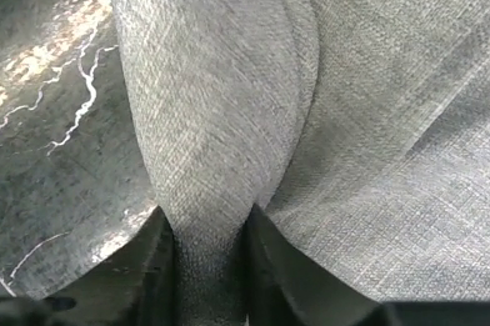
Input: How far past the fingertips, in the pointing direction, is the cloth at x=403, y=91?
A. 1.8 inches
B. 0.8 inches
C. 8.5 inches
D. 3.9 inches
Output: B.
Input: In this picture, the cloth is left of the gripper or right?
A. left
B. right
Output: B.
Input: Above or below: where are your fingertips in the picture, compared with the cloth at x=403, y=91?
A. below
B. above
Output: A.
